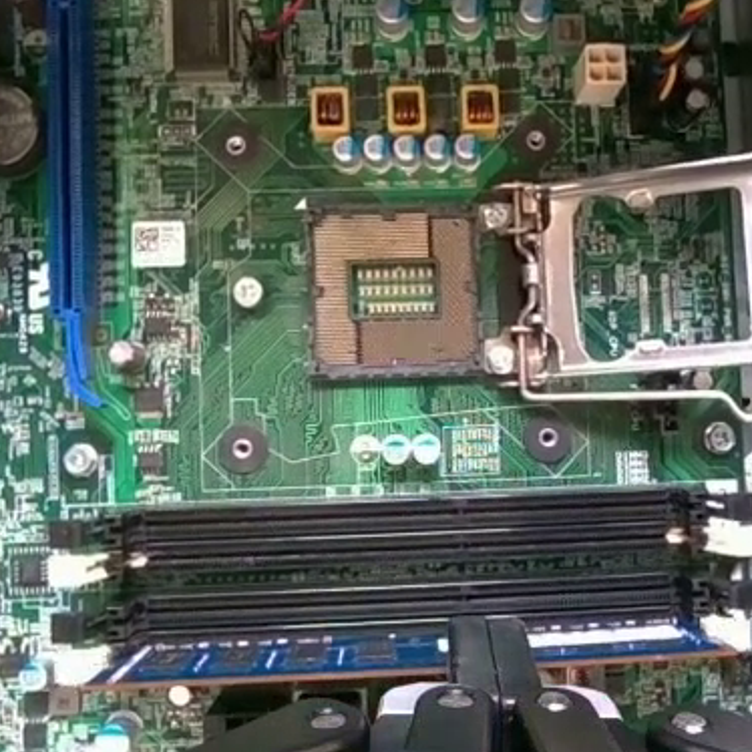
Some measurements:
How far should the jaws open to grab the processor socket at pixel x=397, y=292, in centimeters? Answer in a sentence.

The span of the processor socket at pixel x=397, y=292 from edge to edge is 4.0 cm.

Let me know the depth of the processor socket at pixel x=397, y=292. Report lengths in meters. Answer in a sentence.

Looking through the camera, the processor socket at pixel x=397, y=292 is about 0.197 m away.

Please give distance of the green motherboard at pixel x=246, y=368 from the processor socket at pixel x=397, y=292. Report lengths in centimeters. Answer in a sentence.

Between the green motherboard at pixel x=246, y=368 and the processor socket at pixel x=397, y=292, the distance is 4.2 cm.

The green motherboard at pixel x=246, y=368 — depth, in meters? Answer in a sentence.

The range from the camera to the green motherboard at pixel x=246, y=368 is 0.195 m.

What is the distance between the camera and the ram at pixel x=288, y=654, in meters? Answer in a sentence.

From where the picture was taken, the ram at pixel x=288, y=654 is about 0.178 m away.

